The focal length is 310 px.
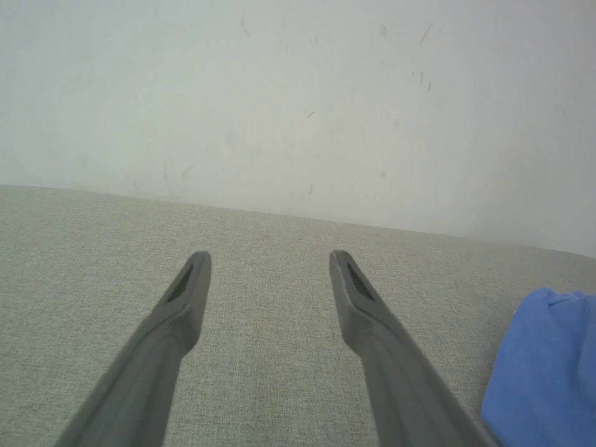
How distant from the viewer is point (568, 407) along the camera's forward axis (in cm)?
18.0

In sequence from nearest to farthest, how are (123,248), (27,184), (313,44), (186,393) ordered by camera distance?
(186,393) → (123,248) → (313,44) → (27,184)

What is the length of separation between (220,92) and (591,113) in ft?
2.081

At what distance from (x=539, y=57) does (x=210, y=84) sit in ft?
1.692

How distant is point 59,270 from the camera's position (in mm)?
249

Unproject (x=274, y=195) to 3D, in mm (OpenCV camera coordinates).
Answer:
(-46, -52, 574)

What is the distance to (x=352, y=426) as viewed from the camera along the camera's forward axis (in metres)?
0.186

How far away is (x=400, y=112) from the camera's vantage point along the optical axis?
0.511 metres

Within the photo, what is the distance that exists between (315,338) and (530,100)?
550mm

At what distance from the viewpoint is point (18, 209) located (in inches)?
13.01

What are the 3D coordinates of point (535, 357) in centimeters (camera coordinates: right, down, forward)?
(15.9, 9.0, 21.2)

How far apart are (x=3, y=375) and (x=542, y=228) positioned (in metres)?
0.844

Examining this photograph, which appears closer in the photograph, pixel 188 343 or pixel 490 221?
pixel 188 343

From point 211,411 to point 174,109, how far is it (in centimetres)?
44.8

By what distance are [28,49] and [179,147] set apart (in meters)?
0.257

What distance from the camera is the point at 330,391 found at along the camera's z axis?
0.201m

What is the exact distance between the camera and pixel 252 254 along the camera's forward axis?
31.8cm

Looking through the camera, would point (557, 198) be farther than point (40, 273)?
Yes

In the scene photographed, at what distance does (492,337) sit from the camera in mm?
274

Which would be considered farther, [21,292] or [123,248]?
[123,248]

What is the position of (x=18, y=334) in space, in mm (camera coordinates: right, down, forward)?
(-186, 74, 192)

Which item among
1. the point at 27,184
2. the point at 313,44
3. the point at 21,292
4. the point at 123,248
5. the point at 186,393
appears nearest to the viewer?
the point at 186,393

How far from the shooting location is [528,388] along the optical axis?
19.7 cm
